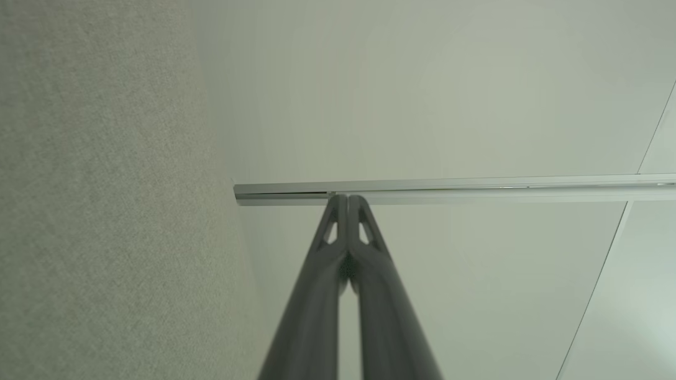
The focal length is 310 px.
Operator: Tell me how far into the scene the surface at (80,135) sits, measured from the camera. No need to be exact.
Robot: Approximately 7in.
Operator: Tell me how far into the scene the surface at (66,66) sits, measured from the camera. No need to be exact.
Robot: Approximately 7in.
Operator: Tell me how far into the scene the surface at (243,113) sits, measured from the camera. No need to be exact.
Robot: Approximately 27in.
